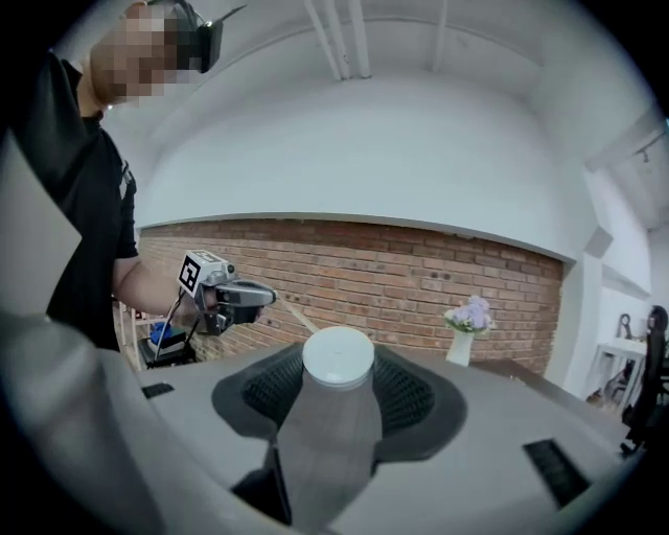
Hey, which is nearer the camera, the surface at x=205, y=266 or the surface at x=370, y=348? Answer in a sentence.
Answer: The surface at x=370, y=348 is nearer the lens.
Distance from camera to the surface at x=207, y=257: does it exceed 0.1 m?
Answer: Yes
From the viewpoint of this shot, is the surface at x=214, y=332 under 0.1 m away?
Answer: No
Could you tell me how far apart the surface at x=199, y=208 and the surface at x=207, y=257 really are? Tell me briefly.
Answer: Approximately 1.239 m.
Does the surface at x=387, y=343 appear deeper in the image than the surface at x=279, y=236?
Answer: No
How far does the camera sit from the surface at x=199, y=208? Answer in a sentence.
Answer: That's 0.996 m.
